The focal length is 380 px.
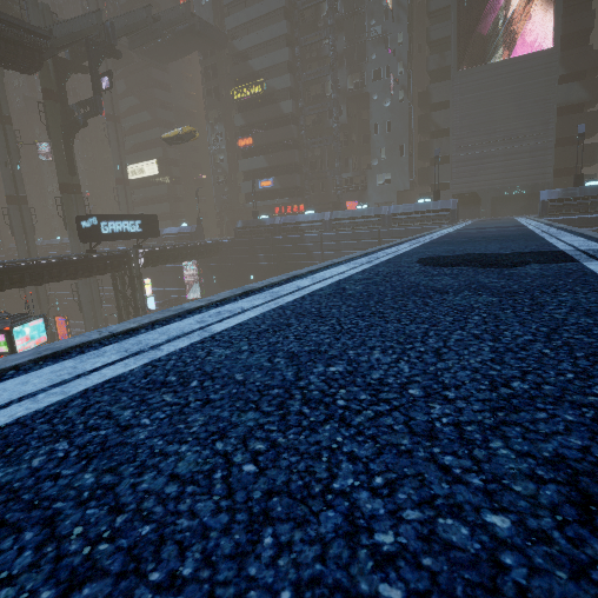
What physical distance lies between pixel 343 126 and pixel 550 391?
53.5 meters

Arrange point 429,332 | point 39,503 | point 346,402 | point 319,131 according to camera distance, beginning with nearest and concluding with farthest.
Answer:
point 39,503
point 346,402
point 429,332
point 319,131

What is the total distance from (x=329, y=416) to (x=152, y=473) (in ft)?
2.24

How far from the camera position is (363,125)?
51769 millimetres

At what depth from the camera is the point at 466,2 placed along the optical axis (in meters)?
54.9

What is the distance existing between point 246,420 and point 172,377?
27.7 inches

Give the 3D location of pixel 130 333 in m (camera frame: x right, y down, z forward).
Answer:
(-1.44, 0.30, 3.10)

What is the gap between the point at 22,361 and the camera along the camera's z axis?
7.84ft

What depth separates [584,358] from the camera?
6.42ft

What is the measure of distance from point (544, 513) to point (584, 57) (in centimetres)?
5206

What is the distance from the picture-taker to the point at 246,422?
1.50 meters

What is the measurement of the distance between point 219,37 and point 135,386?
59.8 metres

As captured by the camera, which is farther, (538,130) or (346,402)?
(538,130)

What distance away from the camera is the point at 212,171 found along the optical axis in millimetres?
58823

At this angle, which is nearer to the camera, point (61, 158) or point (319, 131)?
point (61, 158)

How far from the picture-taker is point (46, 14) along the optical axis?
3548cm

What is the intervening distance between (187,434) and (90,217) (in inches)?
1215

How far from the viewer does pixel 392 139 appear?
4626cm

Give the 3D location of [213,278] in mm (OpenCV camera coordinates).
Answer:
(-10959, -2564, 47044)

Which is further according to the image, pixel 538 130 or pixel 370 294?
pixel 538 130

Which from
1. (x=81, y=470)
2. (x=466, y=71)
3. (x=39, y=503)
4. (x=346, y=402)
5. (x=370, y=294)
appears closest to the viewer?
(x=39, y=503)

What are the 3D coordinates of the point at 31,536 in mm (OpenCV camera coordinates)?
(-717, 634, 958)

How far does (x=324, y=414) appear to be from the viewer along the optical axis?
60.1 inches
